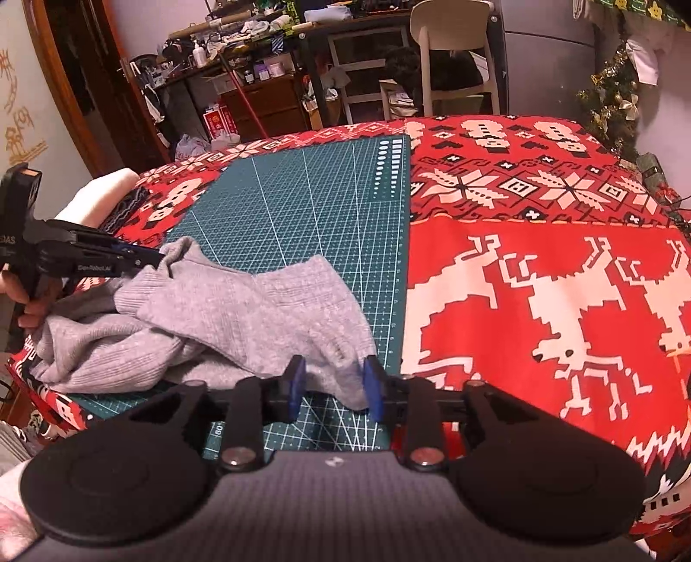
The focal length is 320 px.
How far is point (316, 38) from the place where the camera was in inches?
55.35

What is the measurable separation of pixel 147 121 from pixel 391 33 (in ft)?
5.385

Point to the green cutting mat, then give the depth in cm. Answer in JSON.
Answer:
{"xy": [328, 215], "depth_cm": 31.8}

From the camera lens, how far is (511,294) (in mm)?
199

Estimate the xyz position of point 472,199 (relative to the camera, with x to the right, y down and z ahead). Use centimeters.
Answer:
(13.7, -8.4, 28.7)

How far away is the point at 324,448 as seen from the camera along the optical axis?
6.21 inches

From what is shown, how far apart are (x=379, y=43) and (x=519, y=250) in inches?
72.28

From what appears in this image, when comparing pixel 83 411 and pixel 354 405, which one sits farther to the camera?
pixel 83 411

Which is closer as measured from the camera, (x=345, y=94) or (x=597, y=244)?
(x=597, y=244)

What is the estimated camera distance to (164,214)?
439 millimetres

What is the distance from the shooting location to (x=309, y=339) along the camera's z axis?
0.168 m

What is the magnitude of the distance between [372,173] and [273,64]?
1677 mm

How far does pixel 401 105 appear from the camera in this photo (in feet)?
4.901

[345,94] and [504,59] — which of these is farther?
[345,94]

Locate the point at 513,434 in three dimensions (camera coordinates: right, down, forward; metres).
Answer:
(0.040, 0.033, 0.057)

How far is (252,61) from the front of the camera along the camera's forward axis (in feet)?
5.000

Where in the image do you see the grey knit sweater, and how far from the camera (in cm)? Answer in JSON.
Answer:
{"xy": [242, 311], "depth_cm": 18.5}

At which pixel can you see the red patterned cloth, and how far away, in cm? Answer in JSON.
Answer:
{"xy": [539, 268], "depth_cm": 20.6}

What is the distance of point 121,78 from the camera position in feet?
4.970

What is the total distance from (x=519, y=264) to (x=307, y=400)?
0.181 meters
